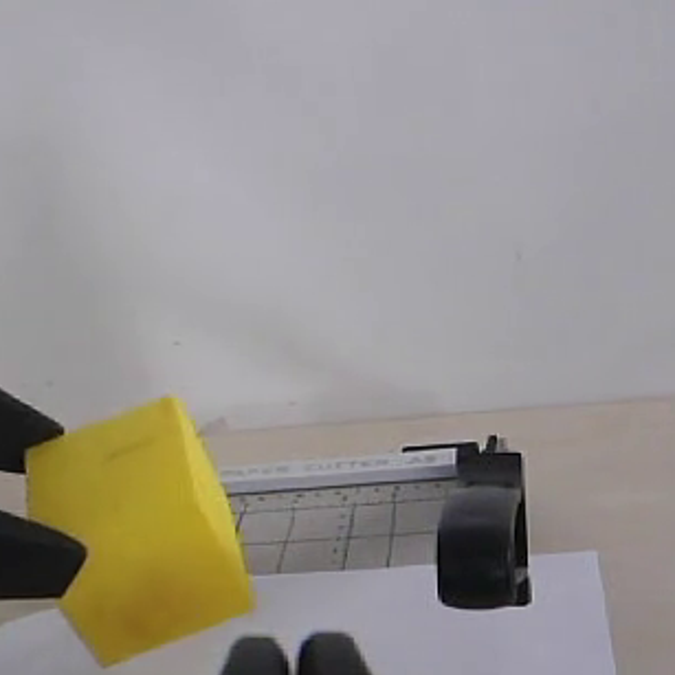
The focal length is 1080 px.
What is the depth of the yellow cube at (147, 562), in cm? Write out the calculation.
Physical size ≈ 7.9 cm
Edges: (97, 422), (175, 639)
Size in the image = √((175 − 97)² + (639 − 422)²) = 231 px
Distance from the camera = focal length × physical size ÷ size in the image = 1080 × 7.9 ÷ 231 = 36.9 cm
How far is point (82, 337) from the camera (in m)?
0.720
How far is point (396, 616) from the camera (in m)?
0.438
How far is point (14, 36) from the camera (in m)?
0.637
